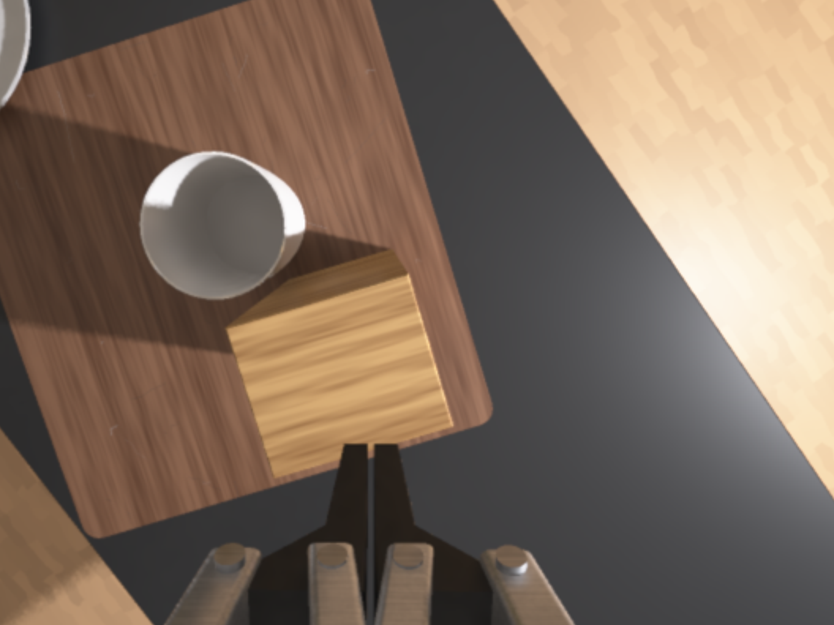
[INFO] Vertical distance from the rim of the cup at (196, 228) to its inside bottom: 12.7 cm
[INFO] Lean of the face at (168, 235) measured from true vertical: 1°
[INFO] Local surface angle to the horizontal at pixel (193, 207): 87°
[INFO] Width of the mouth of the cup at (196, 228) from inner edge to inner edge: 8.5 cm
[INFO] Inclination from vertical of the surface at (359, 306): 90°
